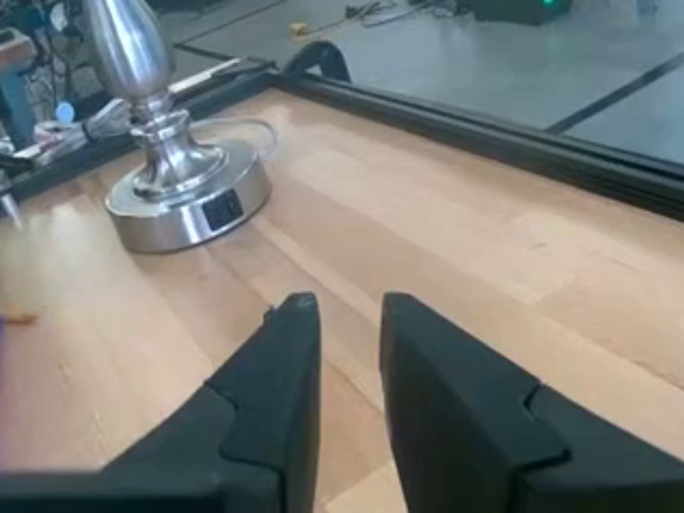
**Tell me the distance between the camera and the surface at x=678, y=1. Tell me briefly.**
2787 millimetres or so.

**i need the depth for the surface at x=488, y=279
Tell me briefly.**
Close to 378 millimetres.

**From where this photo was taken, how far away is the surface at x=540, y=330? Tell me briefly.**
335 millimetres from the camera.

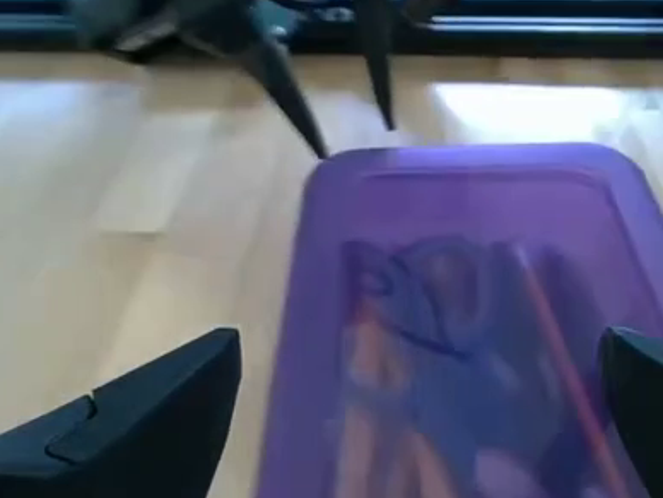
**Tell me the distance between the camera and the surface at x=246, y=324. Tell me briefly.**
250 millimetres or so.

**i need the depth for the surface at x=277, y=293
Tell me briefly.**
Close to 262 millimetres.

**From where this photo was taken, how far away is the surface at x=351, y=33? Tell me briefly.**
409 millimetres from the camera.

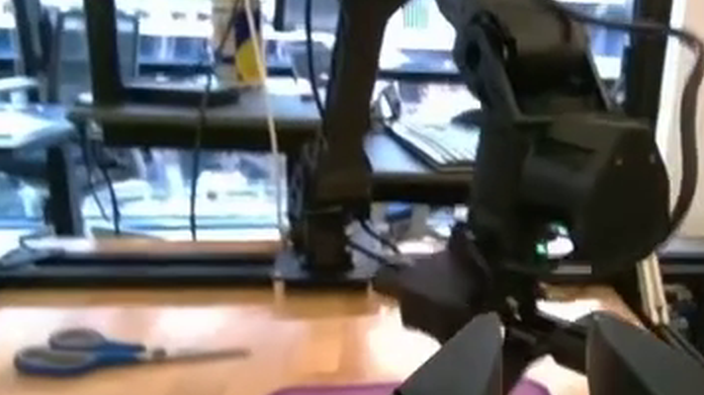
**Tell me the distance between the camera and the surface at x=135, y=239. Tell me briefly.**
929 millimetres or so.

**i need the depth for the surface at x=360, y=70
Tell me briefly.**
Close to 645 millimetres.

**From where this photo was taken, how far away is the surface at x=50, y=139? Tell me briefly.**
2286 millimetres from the camera.

